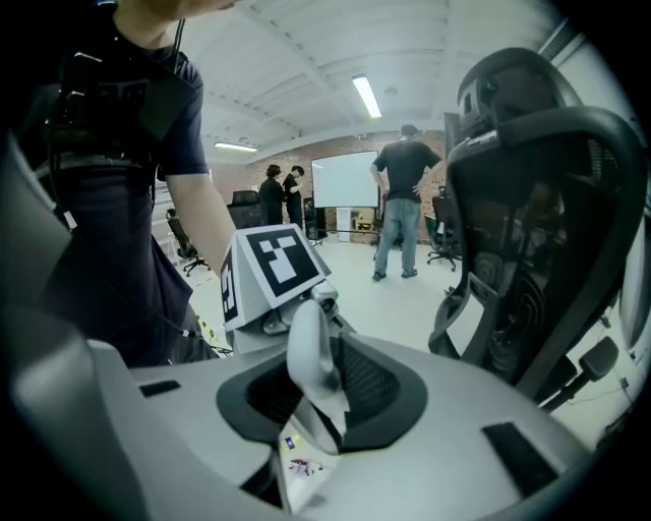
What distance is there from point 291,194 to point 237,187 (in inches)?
115.64

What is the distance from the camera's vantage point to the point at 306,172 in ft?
12.120

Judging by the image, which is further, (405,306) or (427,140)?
(427,140)

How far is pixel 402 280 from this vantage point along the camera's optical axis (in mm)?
1817

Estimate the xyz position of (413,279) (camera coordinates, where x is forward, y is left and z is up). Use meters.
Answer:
(1.802, -1.149, -0.264)

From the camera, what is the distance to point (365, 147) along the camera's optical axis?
2.907m

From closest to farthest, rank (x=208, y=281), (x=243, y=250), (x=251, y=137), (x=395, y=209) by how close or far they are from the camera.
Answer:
(x=243, y=250) → (x=395, y=209) → (x=208, y=281) → (x=251, y=137)

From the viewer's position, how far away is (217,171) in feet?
12.068

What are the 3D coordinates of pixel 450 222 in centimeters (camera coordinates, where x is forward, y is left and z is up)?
(175.2, -175.1, 50.8)

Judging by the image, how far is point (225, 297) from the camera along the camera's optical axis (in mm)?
127

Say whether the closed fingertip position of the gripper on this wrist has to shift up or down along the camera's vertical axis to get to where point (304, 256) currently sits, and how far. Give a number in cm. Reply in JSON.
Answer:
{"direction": "up", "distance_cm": 5.5}

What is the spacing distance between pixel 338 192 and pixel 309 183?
1519 mm

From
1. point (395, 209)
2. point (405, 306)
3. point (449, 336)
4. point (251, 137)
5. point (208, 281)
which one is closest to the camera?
point (449, 336)

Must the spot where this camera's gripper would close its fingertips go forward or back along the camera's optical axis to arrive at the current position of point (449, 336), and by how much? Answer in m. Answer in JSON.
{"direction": "forward", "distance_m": 0.259}

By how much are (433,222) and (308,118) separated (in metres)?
3.441

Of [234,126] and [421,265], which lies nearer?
[421,265]

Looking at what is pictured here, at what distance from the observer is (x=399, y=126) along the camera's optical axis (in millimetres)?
2422

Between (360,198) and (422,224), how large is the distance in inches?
64.12

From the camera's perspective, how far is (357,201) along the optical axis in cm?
249.1

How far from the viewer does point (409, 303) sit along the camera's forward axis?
1.400m

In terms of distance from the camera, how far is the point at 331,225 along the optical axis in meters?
3.991

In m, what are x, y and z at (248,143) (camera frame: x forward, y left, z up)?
(3.601, 2.209, 3.367)

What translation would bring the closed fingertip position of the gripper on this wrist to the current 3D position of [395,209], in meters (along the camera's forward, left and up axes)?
(1.476, -0.801, 0.610)

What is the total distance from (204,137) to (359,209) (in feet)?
13.850

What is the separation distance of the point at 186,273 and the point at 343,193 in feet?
11.156

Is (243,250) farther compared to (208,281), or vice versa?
(208,281)

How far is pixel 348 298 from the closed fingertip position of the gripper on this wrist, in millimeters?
1576
